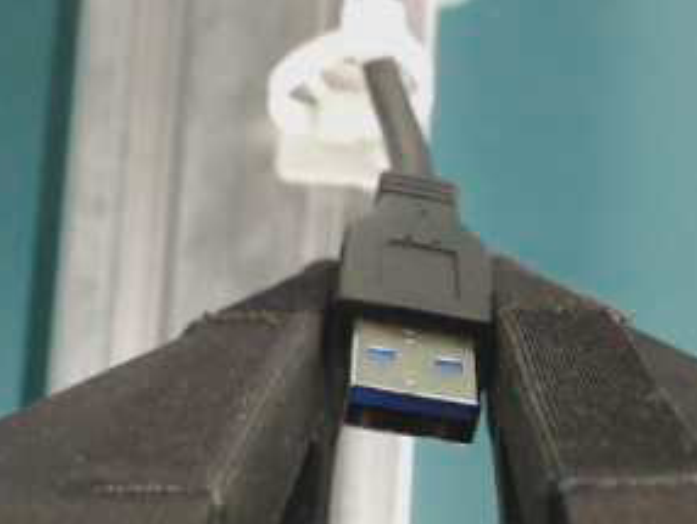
Estimate depth: the point at (403, 393). Give it in cm. A rough figure will do.
Answer: about 14 cm
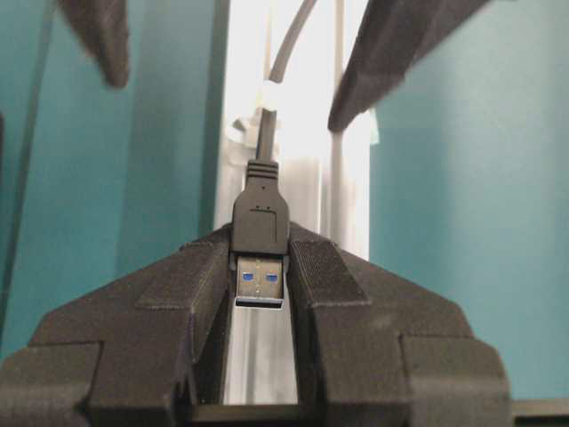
Estimate depth: the point at (113, 273). Give it in cm. A rough figure will do.
Answer: about 23 cm
